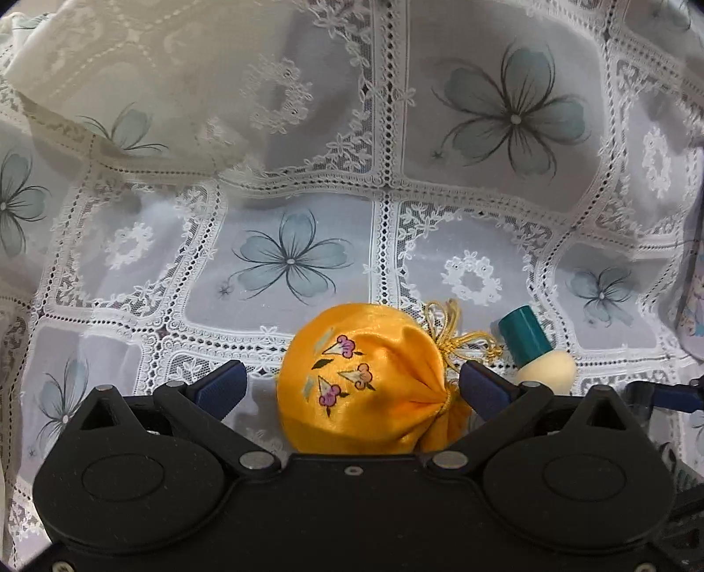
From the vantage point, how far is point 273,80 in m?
0.140

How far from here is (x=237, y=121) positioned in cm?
16.3

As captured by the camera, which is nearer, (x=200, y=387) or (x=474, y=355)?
(x=200, y=387)

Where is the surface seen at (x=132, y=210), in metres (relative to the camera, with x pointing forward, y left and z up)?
(0.207, 0.172, 0.059)

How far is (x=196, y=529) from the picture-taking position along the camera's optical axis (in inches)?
1.51

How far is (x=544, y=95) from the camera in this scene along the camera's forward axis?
0.377 ft

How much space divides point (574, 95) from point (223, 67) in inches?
6.88

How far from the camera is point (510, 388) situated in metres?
0.095

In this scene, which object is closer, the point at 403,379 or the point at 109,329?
the point at 403,379

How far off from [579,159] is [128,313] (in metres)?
0.272

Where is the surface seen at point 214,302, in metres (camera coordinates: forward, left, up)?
(0.181, 0.083, -0.009)

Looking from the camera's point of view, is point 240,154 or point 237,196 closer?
point 240,154

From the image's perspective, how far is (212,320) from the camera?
17.4 cm

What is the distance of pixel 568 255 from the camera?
0.199 m

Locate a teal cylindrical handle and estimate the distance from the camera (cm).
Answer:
(534, 352), 15.6 cm

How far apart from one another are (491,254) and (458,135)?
0.095m

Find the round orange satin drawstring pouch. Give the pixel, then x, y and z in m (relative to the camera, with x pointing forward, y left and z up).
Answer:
(360,383), at (0.116, -0.002, -0.035)

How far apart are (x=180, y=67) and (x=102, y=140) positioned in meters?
0.082

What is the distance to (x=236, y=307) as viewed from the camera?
181 millimetres
